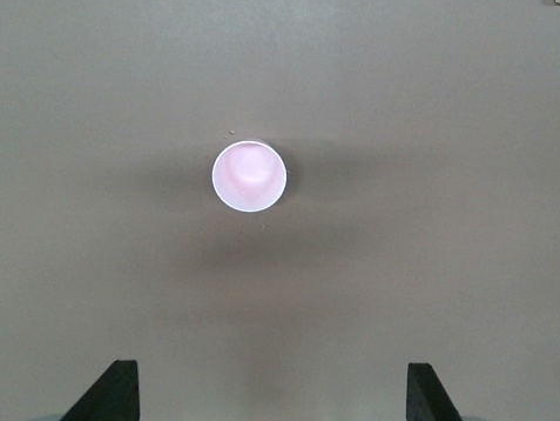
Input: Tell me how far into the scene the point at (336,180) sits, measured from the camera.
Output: 56 centimeters
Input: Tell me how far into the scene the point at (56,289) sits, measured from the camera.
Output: 60 centimeters
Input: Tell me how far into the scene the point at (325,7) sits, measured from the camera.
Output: 50 centimeters
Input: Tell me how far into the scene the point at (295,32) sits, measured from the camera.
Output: 50 centimeters
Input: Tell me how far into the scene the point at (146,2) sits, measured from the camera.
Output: 49 centimeters
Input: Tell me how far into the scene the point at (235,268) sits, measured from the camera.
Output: 60 centimeters
